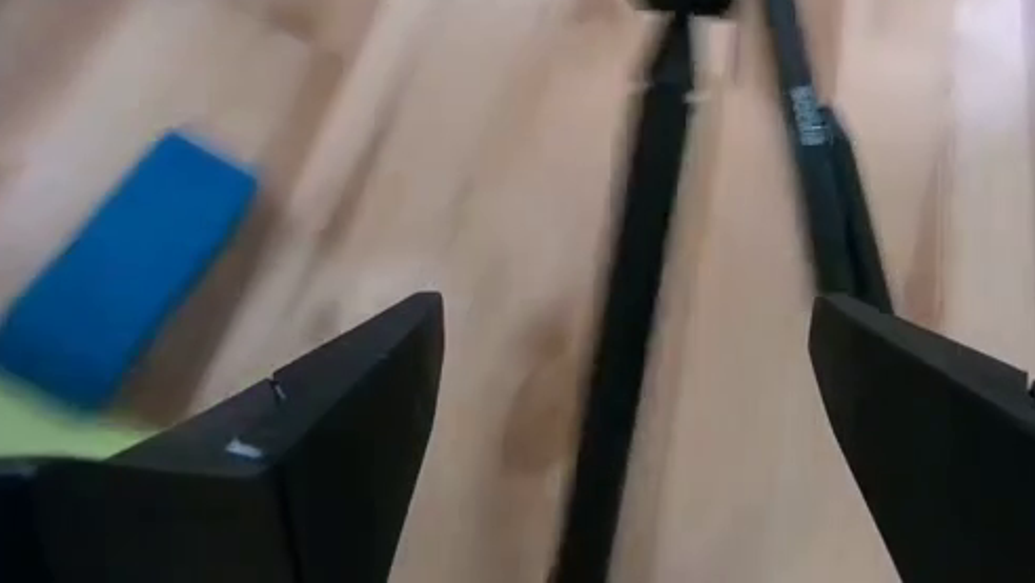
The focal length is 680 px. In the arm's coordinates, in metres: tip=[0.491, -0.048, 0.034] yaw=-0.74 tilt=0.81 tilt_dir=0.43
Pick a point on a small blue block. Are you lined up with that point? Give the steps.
Small blue block: pixel (125, 264)
Spot straight below the gripper: (555, 367)
Gap right in the image ≈ -0.082 m
Gap up in the image ≈ 0.012 m
Image right, in the arm's axes = (cos(yaw), sin(yaw)) = (cos(-0.74), sin(-0.74)) = (0.738, -0.674)
Image up, in the arm's axes = (-sin(yaw), cos(yaw)) = (0.674, 0.738)
Move = gap right × image right + gap up × image up = -0.082 × (0.738, -0.674) + 0.012 × (0.674, 0.738) = (-0.052, 0.064) m
Goal = tip + move = (0.491, -0.048) + (-0.052, 0.064) = (0.439, 0.016) m
Distance to move = √((-0.052)² + 0.064²) = 0.082 m
Lined up (within 0.02 m)? 0.082 ≥ 0.02, so no
